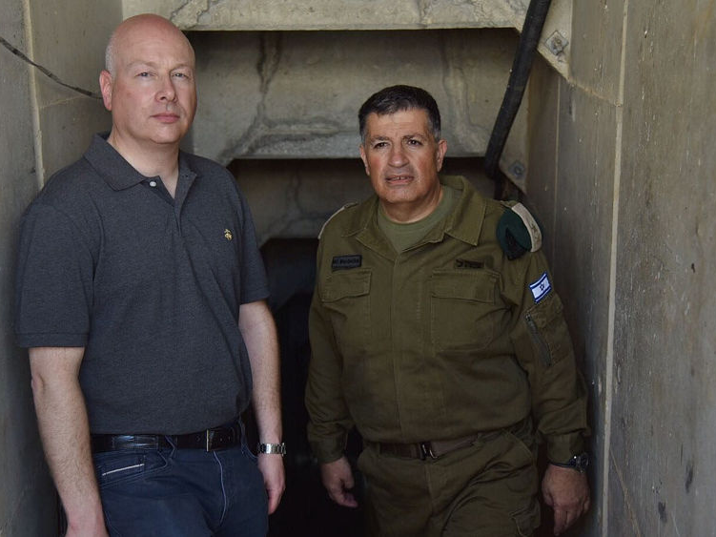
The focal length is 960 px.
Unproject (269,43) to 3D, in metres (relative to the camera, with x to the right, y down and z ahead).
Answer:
(-0.35, -0.89, 3.80)

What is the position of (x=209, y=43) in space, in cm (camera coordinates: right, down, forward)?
(-59, -89, 378)

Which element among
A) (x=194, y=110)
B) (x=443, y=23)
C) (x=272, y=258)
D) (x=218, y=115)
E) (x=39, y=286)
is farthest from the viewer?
(x=272, y=258)

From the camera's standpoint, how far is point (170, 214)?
2.10 metres

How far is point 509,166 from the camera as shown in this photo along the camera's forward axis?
3861 mm

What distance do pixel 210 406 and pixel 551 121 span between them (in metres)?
1.71

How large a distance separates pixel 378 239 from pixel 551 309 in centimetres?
51

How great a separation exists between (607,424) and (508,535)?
1.46 ft

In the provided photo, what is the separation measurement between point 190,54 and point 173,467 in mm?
938

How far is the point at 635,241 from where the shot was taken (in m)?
1.95

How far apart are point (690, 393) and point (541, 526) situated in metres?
1.88

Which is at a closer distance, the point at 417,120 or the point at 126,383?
the point at 126,383

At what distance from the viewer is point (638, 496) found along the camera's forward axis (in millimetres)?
1924

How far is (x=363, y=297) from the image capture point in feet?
8.67

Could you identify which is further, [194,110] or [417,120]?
[417,120]

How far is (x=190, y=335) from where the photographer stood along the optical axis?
81.9 inches

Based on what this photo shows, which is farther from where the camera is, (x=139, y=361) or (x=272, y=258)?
(x=272, y=258)

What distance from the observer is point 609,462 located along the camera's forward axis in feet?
7.59

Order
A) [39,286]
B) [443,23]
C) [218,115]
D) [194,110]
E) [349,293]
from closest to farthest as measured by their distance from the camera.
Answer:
[39,286]
[194,110]
[349,293]
[443,23]
[218,115]

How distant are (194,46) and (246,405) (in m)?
1.93

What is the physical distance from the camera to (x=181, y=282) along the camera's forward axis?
2.07 metres

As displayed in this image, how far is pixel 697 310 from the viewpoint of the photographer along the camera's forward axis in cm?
145

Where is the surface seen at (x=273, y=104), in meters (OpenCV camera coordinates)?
(-0.34, -0.66, 3.84)
